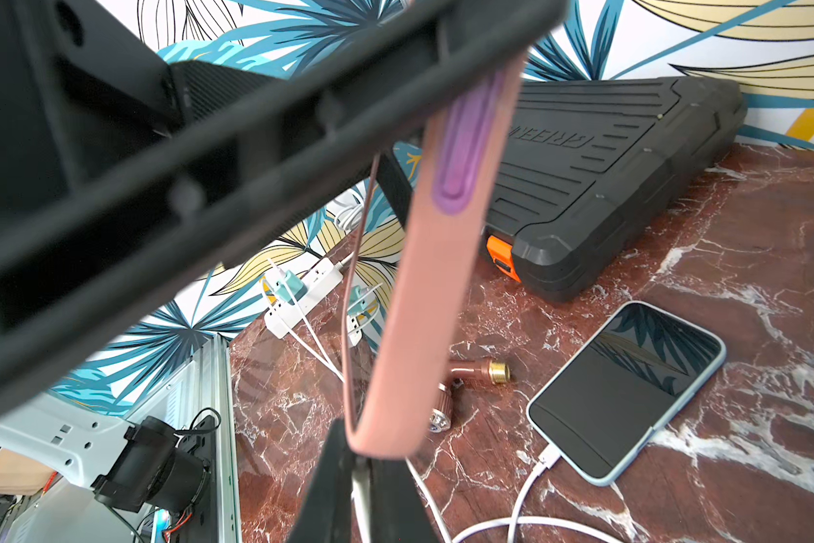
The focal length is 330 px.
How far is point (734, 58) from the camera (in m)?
0.34
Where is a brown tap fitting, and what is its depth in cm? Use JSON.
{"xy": [486, 371], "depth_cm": 33.6}
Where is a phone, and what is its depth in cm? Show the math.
Location: (647, 361)
Edges: (560, 452), (686, 321)
Apparent span = sqrt((686 - 560)^2 + (452 - 321)^2) = 182 px
True span ≈ 15.2 cm
Depth = focal length * true span / apparent span = 330 * 15.2 / 182 = 27.6 cm
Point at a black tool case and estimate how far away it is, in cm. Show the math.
Location: (610, 144)
Edges: (488, 251), (666, 77)
Apparent span = sqrt((666 - 488)^2 + (251 - 77)^2) = 249 px
True span ≈ 27.2 cm
Depth = focal length * true span / apparent span = 330 * 27.2 / 249 = 36.0 cm
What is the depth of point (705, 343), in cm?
26.8
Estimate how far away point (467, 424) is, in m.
0.34
